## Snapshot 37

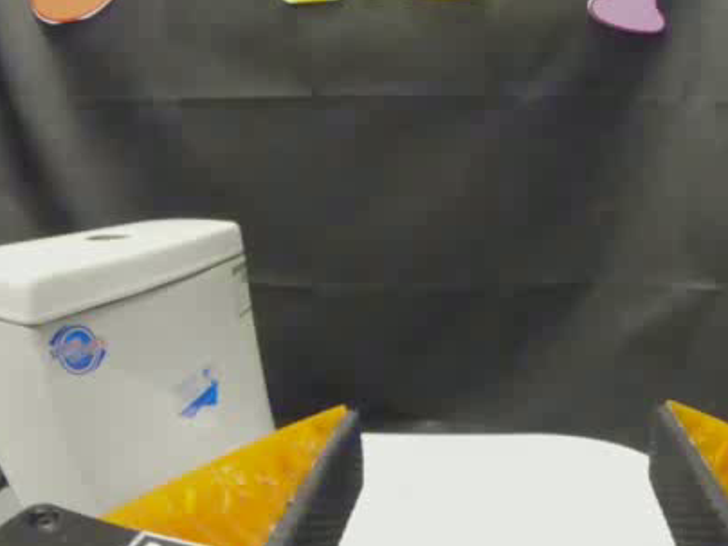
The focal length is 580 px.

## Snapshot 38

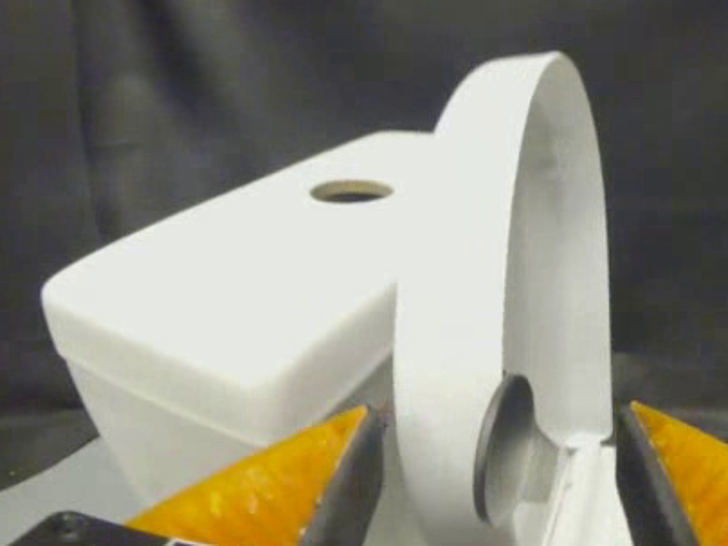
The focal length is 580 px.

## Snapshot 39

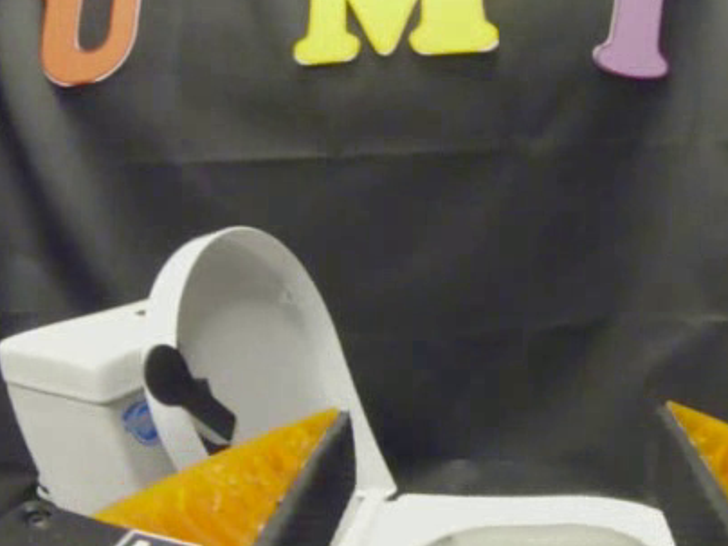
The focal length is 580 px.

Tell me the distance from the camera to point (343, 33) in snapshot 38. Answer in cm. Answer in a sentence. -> The range from the camera to point (343, 33) in snapshot 38 is 87.8 centimetres.
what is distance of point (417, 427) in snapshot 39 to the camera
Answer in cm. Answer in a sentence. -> Judging by eye, point (417, 427) in snapshot 39 is 126.4 centimetres from the camera.
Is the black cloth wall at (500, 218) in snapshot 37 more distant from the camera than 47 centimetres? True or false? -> True
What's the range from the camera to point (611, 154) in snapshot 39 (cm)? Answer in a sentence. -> Point (611, 154) in snapshot 39 has a depth from the camera of 100.8 centimetres.
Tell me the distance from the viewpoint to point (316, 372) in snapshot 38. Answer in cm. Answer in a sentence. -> The depth of point (316, 372) in snapshot 38 is 19.5 centimetres.
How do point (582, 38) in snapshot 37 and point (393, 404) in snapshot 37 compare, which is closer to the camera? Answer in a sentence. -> Between point (582, 38) in snapshot 37 and point (393, 404) in snapshot 37, the one closer to the camera is point (582, 38) in snapshot 37.
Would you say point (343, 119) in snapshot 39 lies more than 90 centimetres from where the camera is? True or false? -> True
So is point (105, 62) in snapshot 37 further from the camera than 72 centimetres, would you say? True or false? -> True
